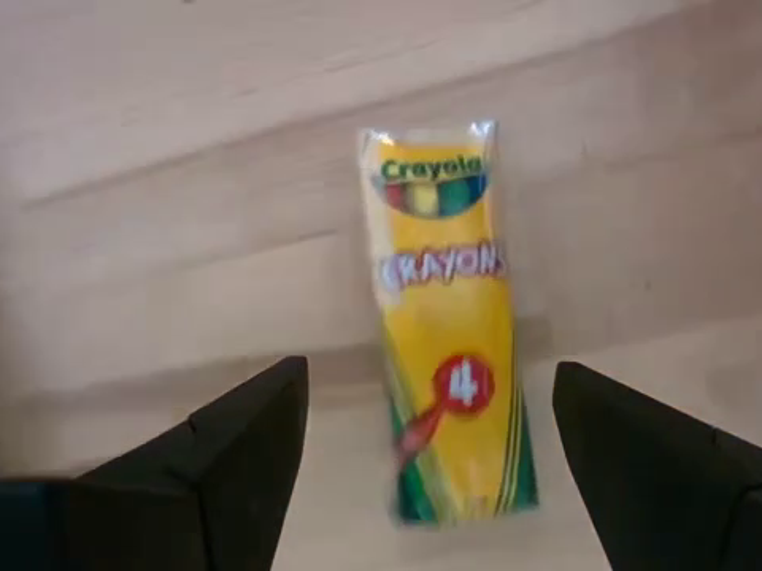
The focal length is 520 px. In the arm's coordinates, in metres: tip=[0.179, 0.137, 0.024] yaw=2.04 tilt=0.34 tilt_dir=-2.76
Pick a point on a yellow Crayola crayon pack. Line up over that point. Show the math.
Yellow Crayola crayon pack: at (446, 318)
Where the gripper would land: (419, 369)
Error right in the picture ≈ 0.006 m
Error up in the picture ≈ 0.012 m
Picture right, in the arm's axes = (cos(yaw), sin(yaw)) = (cos(2.04), sin(2.04)) = (-0.452, 0.892)
Picture up, in the arm's axes = (-sin(yaw), cos(yaw)) = (-0.892, -0.452)
Move = error right × picture right + error up × picture up = 0.006 × (-0.452, 0.892) + 0.012 × (-0.892, -0.452) = (-0.013, 0.000) m
New position = tip + move = (0.179, 0.137) + (-0.013, 0.000) = (0.166, 0.137) m
Distance to move = √((-0.013)² + 0.000²) = 0.013 m
Lined up to begin with (within 0.02 m)? 0.013 < 0.02, so yes
